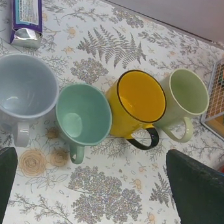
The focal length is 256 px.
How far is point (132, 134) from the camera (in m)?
0.46
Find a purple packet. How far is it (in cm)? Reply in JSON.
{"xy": [26, 0], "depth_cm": 41.2}
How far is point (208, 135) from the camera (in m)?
0.54
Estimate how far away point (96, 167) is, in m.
0.41
